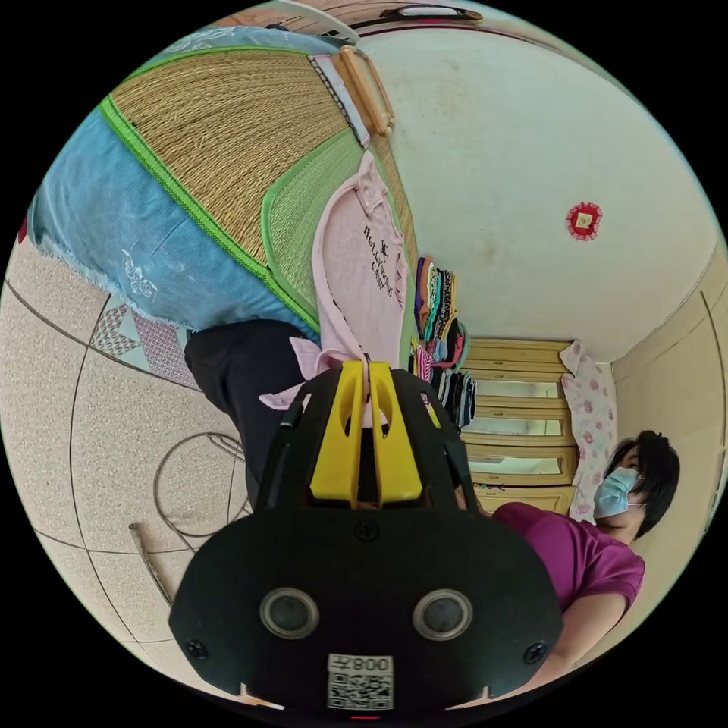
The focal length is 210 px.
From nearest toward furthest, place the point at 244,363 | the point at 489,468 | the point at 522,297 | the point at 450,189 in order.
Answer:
the point at 244,363
the point at 450,189
the point at 522,297
the point at 489,468

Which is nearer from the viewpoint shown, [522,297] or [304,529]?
[304,529]

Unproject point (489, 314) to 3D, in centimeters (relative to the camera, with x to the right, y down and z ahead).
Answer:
(142.0, -63.2, 216.4)

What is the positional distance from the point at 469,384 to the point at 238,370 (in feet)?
6.838

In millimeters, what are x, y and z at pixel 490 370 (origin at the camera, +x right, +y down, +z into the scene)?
(1555, 16, 2403)

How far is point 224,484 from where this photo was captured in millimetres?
837

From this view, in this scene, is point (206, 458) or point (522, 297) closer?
point (206, 458)

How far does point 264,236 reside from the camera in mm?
248

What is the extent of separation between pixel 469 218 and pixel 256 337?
161.1 cm

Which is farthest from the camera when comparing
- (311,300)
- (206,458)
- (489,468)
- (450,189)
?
(489,468)

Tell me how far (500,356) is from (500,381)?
337mm

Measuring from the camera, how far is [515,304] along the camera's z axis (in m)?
1.881

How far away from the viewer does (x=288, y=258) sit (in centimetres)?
30.3

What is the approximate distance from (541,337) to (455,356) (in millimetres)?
1503

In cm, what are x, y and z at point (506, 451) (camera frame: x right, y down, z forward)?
(165.4, 97.4, 208.1)

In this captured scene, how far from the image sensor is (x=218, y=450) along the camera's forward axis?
2.716 ft

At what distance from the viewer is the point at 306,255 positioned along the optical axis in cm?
34.8

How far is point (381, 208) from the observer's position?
2.404 feet

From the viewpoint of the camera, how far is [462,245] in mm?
1420

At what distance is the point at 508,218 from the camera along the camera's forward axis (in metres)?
1.055

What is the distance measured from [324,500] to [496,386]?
2.842m

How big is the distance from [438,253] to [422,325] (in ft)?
2.137

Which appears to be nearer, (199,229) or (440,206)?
(199,229)
